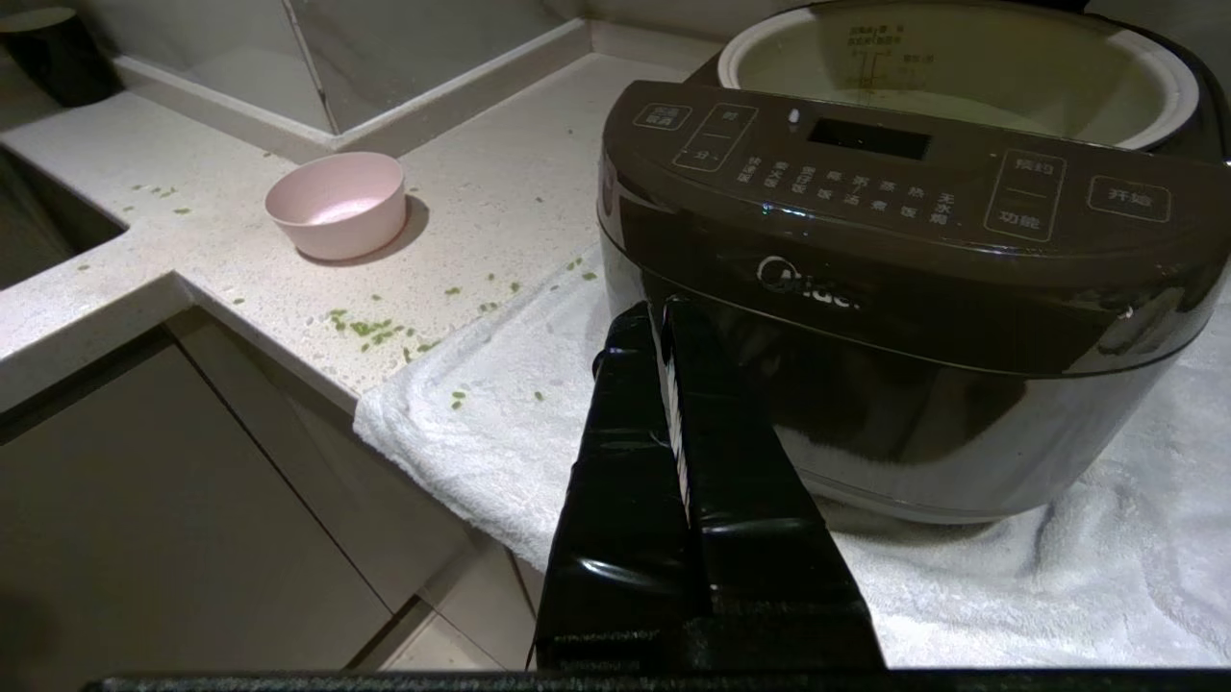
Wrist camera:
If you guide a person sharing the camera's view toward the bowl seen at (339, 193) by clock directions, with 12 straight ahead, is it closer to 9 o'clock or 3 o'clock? 9 o'clock
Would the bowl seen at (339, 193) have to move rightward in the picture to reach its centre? yes
